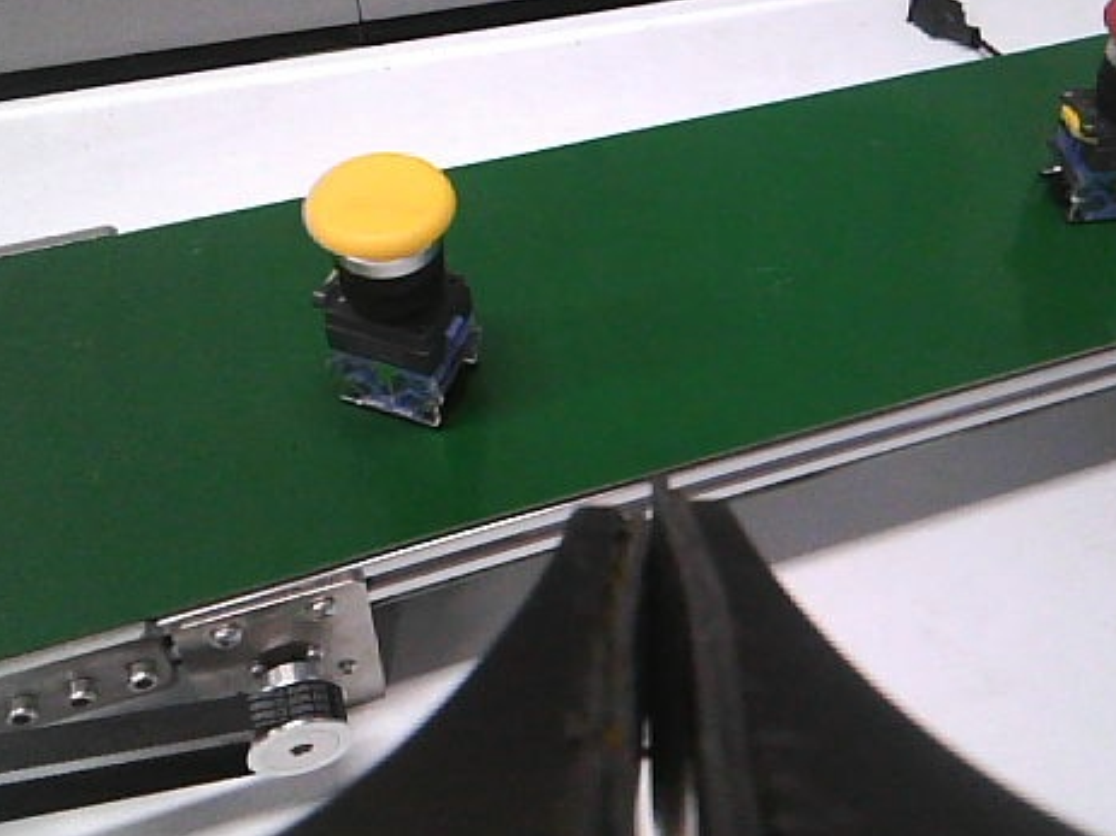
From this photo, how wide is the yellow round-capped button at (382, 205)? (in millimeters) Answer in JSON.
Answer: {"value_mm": 36}
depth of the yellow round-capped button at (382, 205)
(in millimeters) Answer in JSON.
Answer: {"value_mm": 294}
